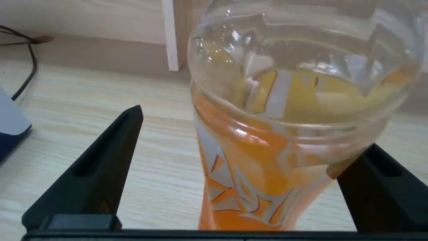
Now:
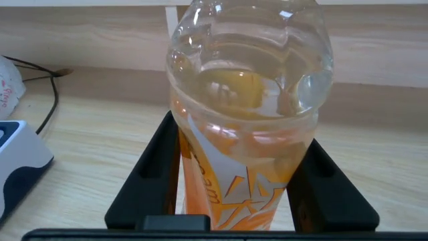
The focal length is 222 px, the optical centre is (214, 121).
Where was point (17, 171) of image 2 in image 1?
out of view
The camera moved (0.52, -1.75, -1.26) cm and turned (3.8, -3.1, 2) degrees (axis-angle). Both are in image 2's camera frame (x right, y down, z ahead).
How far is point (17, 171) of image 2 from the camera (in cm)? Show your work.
Match in image 1: out of view, so can't triangulate
Estimated depth ≈ 25.2 cm
